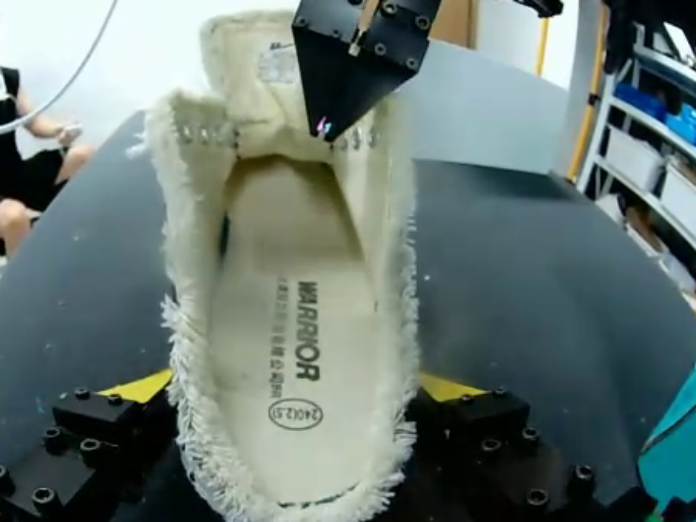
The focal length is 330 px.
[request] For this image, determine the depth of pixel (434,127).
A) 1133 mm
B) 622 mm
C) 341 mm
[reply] C
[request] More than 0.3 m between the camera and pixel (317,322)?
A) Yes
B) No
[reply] B
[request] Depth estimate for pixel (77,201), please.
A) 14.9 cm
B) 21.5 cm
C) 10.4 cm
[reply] B
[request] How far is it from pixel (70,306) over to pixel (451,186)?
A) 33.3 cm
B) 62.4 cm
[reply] A
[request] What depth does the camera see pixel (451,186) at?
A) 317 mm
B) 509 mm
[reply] A
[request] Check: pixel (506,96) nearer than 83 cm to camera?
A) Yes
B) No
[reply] A
